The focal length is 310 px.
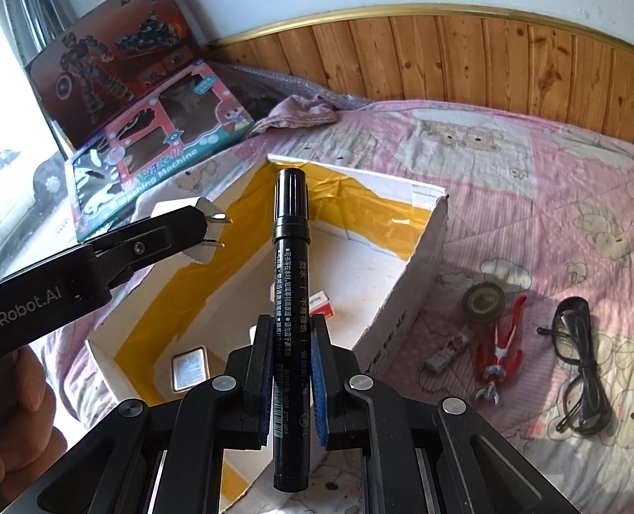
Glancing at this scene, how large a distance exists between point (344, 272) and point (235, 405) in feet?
0.991

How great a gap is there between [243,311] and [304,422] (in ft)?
0.926

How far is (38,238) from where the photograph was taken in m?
2.844

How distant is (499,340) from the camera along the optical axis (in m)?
0.254

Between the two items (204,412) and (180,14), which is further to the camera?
(180,14)

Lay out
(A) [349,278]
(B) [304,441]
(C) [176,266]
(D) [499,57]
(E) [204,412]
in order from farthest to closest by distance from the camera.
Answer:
(D) [499,57], (A) [349,278], (C) [176,266], (B) [304,441], (E) [204,412]

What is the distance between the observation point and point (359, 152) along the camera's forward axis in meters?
0.524

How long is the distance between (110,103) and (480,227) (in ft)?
2.850

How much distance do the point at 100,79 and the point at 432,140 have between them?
0.810m

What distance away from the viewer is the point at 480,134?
47.9 centimetres

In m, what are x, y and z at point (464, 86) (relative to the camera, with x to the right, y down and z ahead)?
(0.308, -0.335, 0.492)

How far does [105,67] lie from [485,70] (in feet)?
2.924

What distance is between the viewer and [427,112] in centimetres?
54.7

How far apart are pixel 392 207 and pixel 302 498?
0.974 ft

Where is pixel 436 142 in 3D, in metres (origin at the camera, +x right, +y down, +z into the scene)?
(0.217, -0.200, 0.488)

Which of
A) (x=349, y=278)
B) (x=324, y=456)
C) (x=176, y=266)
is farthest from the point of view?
(x=349, y=278)

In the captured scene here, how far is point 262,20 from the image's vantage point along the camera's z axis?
0.555 metres

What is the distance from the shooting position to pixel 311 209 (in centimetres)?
39.2

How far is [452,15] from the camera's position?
1.262 feet

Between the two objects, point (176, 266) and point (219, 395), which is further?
point (176, 266)

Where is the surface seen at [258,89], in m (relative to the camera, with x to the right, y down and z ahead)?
(-0.144, -0.431, 0.690)

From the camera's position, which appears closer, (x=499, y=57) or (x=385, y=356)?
(x=385, y=356)

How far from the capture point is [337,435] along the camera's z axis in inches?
2.62
